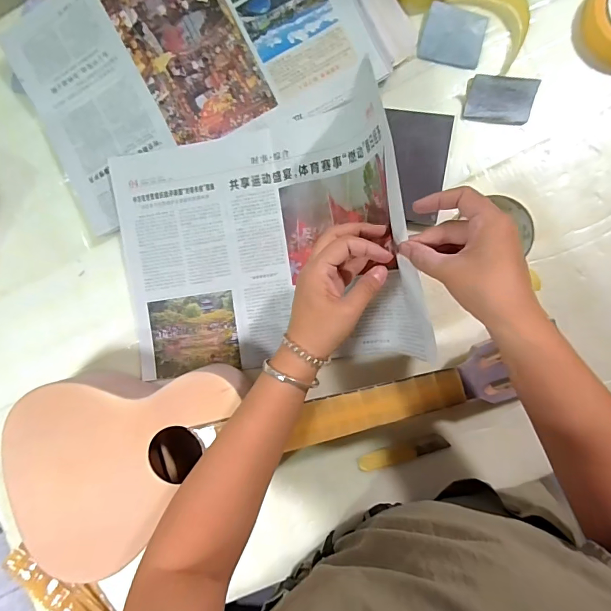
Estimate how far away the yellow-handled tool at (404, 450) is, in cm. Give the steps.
Edges: (358, 467), (446, 439)
True size across the view ≈ 10.4 cm
Size in pixels = √((446 - 358)² + (467 - 439)²) = 92 px
Focal length ≈ 400 px
Depth = focal length · true size / size in pixels = 400 · 10.4 / 92 = 45.2 cm
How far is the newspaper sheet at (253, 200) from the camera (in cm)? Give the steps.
Edges: (364, 57), (429, 361)
True size across the view ≈ 32.3 cm
Size in pixels = √((429 - 364)² + (361 - 57)²) = 311 px
Depth = focal length · true size / size in pixels = 400 · 32.3 / 311 = 41.5 cm
